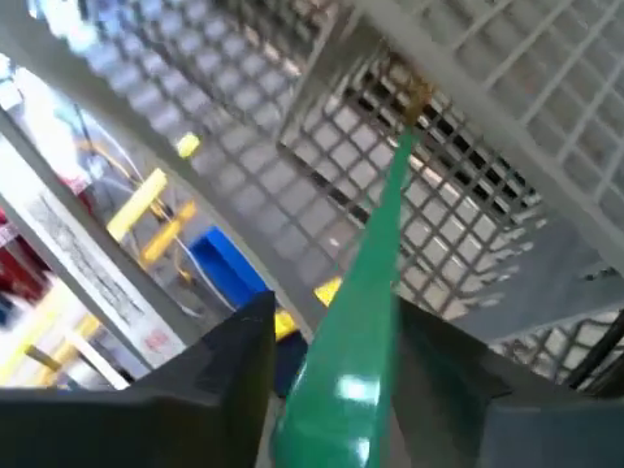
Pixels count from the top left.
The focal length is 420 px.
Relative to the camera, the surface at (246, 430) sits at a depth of 7 centimeters.
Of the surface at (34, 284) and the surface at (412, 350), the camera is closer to the surface at (412, 350).
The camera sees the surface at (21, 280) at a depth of 278 centimeters.
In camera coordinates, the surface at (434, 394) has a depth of 7 centimeters.
